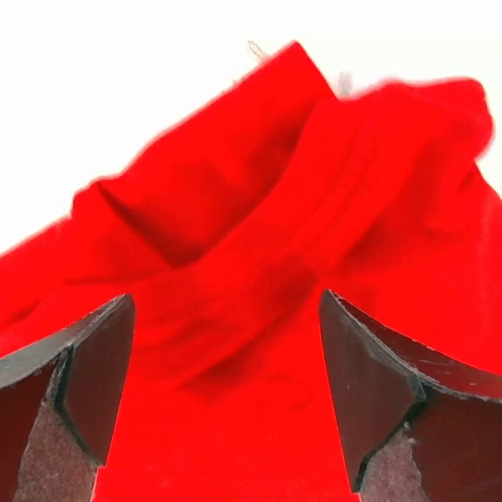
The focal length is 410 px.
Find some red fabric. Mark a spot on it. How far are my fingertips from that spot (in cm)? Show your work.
Where the fingertips would meet: pixel (225, 304), depth ≈ 14.9 cm
Red fabric: pixel (290, 192), depth ≈ 15.4 cm
Forward = object depth - fingertip depth = 15.4 - 14.9 = 0.5 cm
Right of the fingertips ≈ 2.4 cm
Down from the fingertips ≈ -4.1 cm
Distance = sqrt(forward^2 + right^2 + down^2) = sqrt(0.5^2 + 2.4^2 + (-4.1)^2) = 4.8 cm
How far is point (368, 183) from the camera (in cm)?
14.8
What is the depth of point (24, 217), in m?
0.18
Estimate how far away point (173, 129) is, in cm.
16.2
